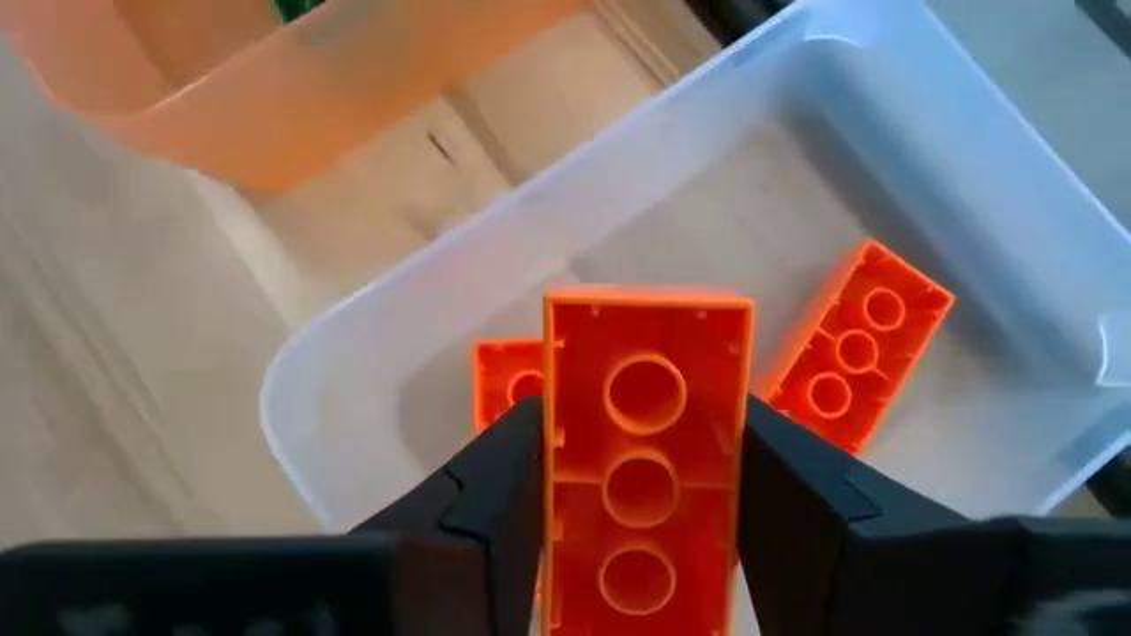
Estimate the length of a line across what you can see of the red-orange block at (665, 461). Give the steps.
Real size ~ 2.9 cm
Edge pixels: (545, 460), (738, 462)
Apparent size = sqrt((738 - 545)**2 + (462 - 460)**2) = 193 px
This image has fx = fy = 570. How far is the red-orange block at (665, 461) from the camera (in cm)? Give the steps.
Distance from the camera = focal length * real size / apparent size = 570 * 2.9 / 193 = 8.6 cm
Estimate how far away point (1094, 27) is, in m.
0.22
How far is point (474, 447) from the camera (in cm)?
8.1
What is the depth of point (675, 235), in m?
0.20
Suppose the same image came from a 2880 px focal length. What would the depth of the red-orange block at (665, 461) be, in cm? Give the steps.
Distance from the camera = focal length * real size / apparent size = 2880 * 2.9 / 193 = 43.3 cm
